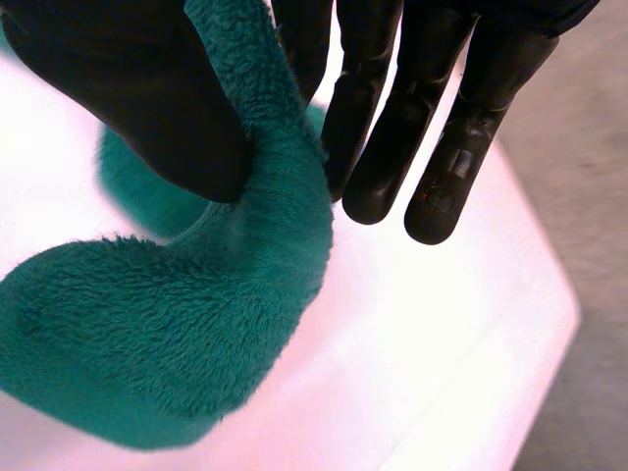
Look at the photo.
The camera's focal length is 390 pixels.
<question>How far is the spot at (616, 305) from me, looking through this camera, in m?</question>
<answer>Depth: 0.65 metres.</answer>
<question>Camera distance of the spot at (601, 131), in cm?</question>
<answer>Close to 59 centimetres.</answer>
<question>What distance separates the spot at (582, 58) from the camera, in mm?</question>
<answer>Looks like 574 millimetres.</answer>
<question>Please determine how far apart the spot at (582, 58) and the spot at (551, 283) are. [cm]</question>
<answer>Roughly 35 centimetres.</answer>
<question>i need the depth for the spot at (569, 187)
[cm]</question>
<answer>Roughly 64 centimetres.</answer>
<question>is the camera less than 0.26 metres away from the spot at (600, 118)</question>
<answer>no</answer>
